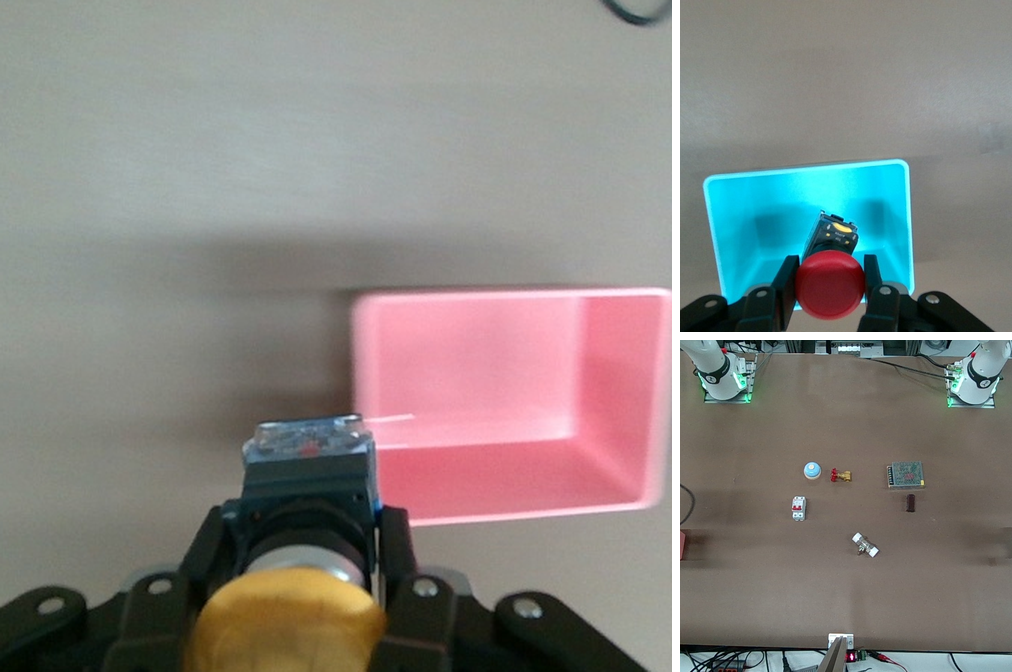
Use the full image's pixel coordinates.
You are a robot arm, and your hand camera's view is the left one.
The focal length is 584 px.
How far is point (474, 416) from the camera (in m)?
0.34
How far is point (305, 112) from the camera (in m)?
0.30
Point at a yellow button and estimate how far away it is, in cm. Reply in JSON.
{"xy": [288, 633], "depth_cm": 10.1}
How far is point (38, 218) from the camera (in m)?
0.29
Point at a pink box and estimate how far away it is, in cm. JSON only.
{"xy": [497, 376], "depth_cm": 33.6}
